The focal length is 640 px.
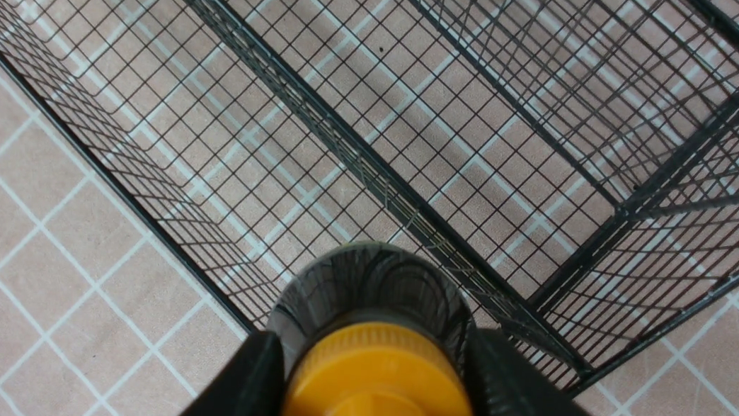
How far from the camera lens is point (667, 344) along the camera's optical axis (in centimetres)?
33.2

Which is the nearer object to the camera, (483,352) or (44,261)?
(483,352)

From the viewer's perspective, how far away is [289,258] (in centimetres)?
35.2

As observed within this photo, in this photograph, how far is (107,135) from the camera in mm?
357

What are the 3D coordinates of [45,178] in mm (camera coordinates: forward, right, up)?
(369, -188, 17)

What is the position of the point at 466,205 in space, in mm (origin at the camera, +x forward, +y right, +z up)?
(345, 52, 1)

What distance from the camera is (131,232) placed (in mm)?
362

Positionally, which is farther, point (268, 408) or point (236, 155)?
point (236, 155)

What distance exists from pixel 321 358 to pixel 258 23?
306 mm

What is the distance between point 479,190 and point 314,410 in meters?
0.264

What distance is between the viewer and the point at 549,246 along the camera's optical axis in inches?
13.35

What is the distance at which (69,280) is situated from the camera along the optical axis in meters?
0.362

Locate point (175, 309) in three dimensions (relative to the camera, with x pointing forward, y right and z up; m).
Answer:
(0.356, -0.108, -0.057)

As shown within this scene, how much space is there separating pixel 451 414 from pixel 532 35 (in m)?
0.294

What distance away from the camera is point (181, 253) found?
234mm

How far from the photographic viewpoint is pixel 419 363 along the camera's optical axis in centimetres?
9.0

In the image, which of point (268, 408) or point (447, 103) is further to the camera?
point (447, 103)

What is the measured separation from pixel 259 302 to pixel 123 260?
0.083m

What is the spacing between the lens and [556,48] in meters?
0.345

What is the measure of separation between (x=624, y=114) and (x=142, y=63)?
269mm

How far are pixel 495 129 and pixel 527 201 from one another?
42 mm
